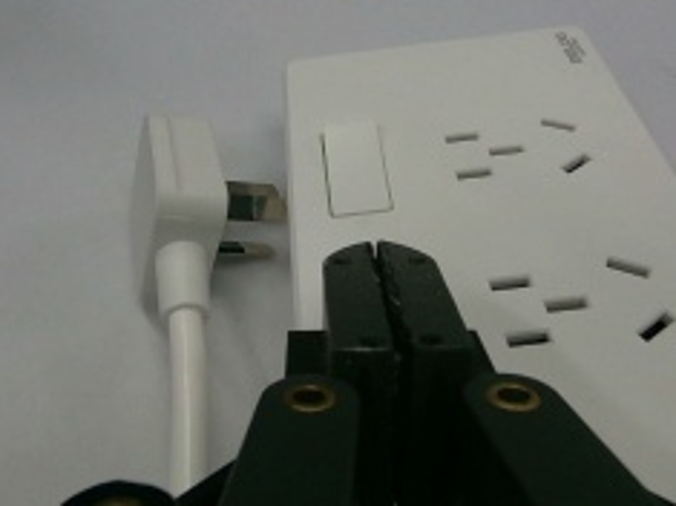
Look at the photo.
Operator: Nearer to camera: the point at (401, 188), or the point at (421, 337)?
Robot: the point at (421, 337)
Operator: Nearer to camera: the point at (447, 142), or the point at (663, 314)?
Robot: the point at (663, 314)
Operator: Distance between the point at (663, 314) and the point at (671, 33) please
Robot: approx. 14.0 centimetres
Operator: For this image, determine the depth of the point at (130, 41).
Robot: approx. 23.6 centimetres
Operator: Could you tell me how far apart the point at (447, 142) and the point at (401, 188) really are?
Robot: approx. 1.9 centimetres
Operator: Could you work out the distance between the point at (358, 18) and the point at (130, 41)?
Robot: approx. 8.7 centimetres
Operator: Where along the depth axis is the point at (671, 33), counting from the camera?
Robot: approx. 21.3 centimetres
